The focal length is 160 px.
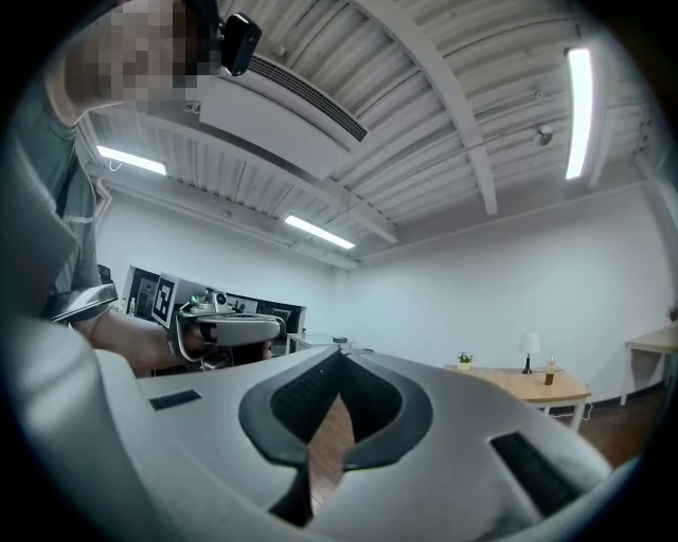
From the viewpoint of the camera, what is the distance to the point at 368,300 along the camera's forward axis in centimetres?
317.2

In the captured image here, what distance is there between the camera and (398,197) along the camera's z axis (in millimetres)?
2114

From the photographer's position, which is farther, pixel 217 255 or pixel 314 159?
pixel 217 255

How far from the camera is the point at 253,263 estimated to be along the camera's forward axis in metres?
2.808

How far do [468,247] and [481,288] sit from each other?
0.617 meters

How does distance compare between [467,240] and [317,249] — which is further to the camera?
[317,249]

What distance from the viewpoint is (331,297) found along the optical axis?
149.91 inches

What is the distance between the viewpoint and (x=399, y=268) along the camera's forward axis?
278.2 cm

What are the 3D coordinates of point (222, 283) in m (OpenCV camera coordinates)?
(-2.039, 0.270, 2.417)

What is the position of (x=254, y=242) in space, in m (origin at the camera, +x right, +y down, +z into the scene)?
(-1.645, -0.481, 2.856)

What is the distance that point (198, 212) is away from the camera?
1.898 metres

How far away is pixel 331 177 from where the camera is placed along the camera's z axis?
75.93 inches

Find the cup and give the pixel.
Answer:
[550, 376]

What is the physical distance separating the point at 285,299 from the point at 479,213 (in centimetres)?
364.9

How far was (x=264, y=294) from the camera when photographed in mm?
2867

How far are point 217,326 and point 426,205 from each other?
2.705 metres

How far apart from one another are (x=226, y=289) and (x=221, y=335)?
9.802 feet
